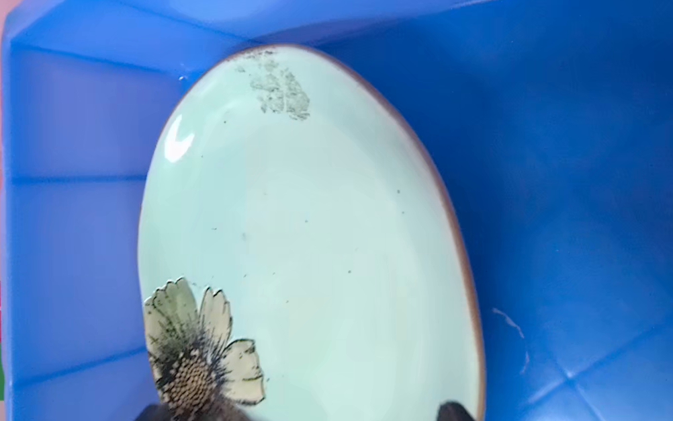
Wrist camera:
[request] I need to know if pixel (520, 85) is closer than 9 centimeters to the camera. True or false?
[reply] false
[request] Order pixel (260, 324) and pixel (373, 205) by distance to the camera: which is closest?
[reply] pixel (373, 205)
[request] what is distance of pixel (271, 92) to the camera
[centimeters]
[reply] 18.1 centimeters
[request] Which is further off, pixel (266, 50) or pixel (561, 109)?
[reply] pixel (266, 50)
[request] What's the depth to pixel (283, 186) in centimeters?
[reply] 19.5 centimeters
